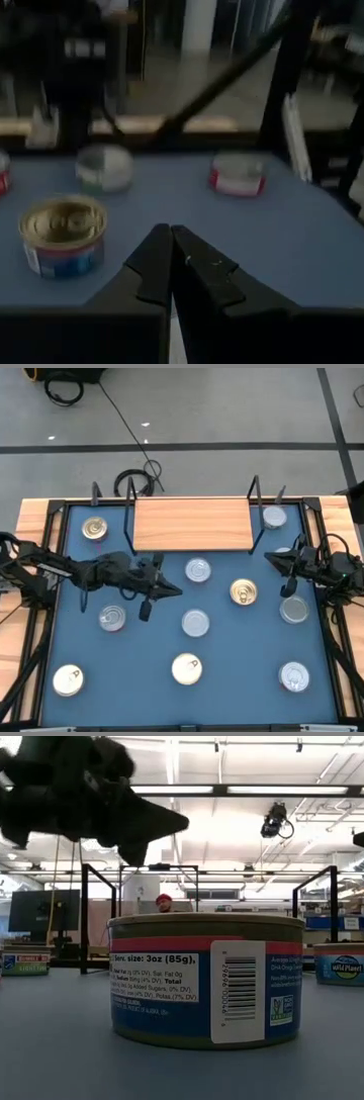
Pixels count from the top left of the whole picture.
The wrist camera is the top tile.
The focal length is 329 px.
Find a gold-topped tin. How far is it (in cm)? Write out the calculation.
Position in the image: (63, 238)
Edge pixels: (23, 243), (105, 230)
Size in the image = sqrt((105 - 23)^2 + (243 - 230)^2) = 83 px
Actual size: about 7.6 cm
Depth = focal length * actual size / size in the image = 329 * 7.6 / 83 = 30.1 cm
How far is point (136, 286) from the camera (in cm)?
6.4
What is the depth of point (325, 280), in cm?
33.7
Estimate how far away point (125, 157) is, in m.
0.475
